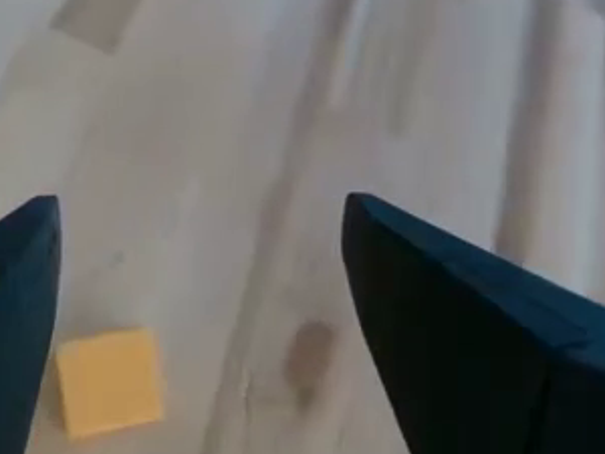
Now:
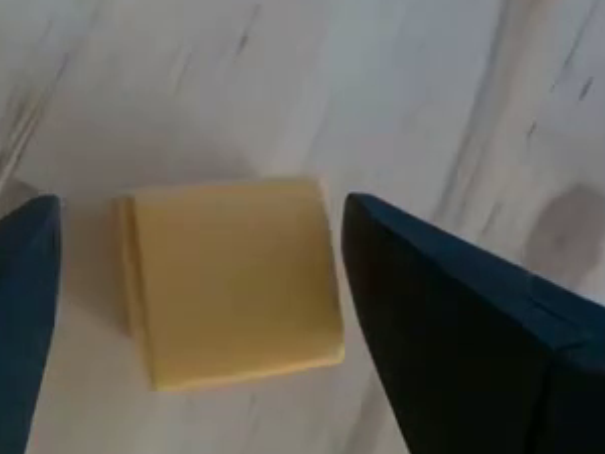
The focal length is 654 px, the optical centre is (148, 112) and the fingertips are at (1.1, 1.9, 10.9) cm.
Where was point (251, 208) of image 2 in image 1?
[114, 343]
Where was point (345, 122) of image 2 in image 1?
[176, 295]
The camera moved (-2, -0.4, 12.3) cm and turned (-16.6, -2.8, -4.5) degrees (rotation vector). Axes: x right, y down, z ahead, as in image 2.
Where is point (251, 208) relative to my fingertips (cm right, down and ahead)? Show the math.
In image 1: (114, 343)
Lens distortion: small
Without the rotation = (114, 343) rotated by (16.6, 2.8, 4.5) degrees = (137, 143)
Shift in x = 137 - 251 = -114 px
Pixels from centre = 137 - 148 = -11 px
Depth = (focal length * move right - pixels from centre * move ahead) / shift = (654 * (-2) - (-11) * 12.3) / (-114) = (-1308 - (-135.3)) / (-114) = -1172.7 / (-114) = 10.3 cm
Right of the camera = (x - centre x) * depth / focal length = (251 - 148) * 10.3 / 654 = 1.6 cm
Down from the camera = (y - centre y) * depth / focal length = (208 - 112) * 10.3 / 654 = 1.5 cm
Offset = (right, down, depth) - fingertips = (1.6, 1.5, 10.3) - (1.1, 1.9, 10.9) = (0.5, -0.4, -0.6) cm
Would the fingertips close on that exact spot? yes
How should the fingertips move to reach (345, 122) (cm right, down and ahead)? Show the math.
In image 1: (176, 295)
Lens distortion: small
Without the rotation = (176, 295) rotated by (16.6, 2.8, 4.5) degrees = (200, 104)
Shift in x = 200 - 345 = -145 px
Pixels from centre = 200 - 148 = 52 px
Depth = (focal length * move right - pixels from centre * move ahead) / shift = (654 * (-2) - 52 * 12.3) / (-145) = (-1308 - 639.6) / (-145) = -1947.6 / (-145) = 13.4 cm
Right of the camera = (x - centre x) * depth / focal length = (345 - 148) * 13.4 / 654 = 4.0 cm
Down from the camera = (y - centre y) * depth / focal length = (122 - 112) * 13.4 / 654 = 0.2 cm
Offset = (right, down, depth) - fingertips = (4.0, 0.2, 13.4) - (1.1, 1.9, 10.9) = (2.9, -1.7, 2.5) cm
Would the fingertips close on that exact spot? no
